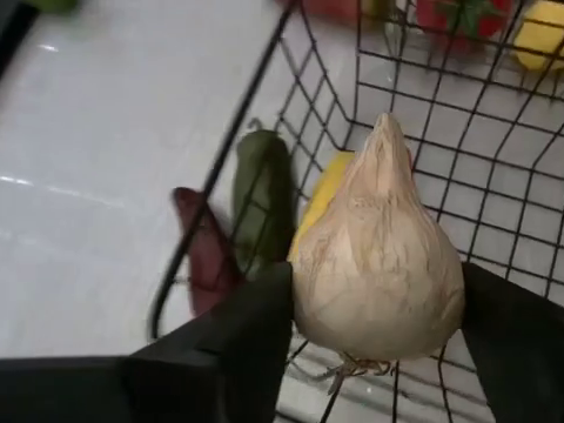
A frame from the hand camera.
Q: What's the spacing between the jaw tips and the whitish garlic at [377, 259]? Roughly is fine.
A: 1 in
